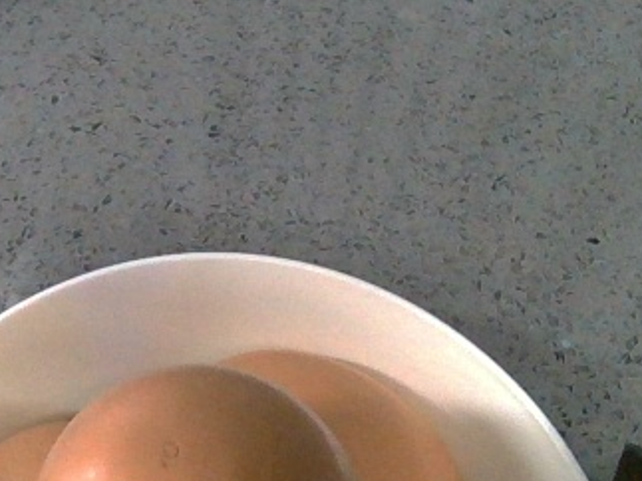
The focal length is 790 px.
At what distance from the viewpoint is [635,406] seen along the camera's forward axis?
189mm

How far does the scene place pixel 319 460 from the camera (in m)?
0.091

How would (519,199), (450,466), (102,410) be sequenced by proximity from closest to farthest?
(102,410), (450,466), (519,199)

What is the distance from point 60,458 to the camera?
9.0cm

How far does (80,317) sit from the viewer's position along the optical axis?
136 millimetres

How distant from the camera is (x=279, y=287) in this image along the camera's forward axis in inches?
5.58

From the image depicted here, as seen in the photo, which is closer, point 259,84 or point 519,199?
point 519,199

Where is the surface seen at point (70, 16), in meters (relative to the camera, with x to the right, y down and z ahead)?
(-0.085, -0.076, 0.265)

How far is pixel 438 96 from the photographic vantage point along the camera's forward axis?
253 millimetres

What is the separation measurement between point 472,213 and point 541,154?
3.3cm

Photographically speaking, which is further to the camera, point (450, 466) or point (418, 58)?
point (418, 58)

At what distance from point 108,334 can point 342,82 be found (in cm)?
13.9

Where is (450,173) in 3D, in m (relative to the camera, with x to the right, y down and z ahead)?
(0.036, -0.018, 0.232)

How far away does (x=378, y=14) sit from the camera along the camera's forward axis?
0.913 ft

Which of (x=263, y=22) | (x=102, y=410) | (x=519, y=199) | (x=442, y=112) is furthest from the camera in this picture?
(x=263, y=22)

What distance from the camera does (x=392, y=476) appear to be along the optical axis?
126 millimetres

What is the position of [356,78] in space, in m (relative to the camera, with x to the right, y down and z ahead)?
(0.010, -0.050, 0.256)

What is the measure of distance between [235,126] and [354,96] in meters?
0.039

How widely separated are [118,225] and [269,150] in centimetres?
5.1

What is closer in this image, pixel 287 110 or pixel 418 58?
pixel 287 110

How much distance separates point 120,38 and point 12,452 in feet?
0.558

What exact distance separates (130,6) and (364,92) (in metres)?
0.088

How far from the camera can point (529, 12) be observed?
285 mm
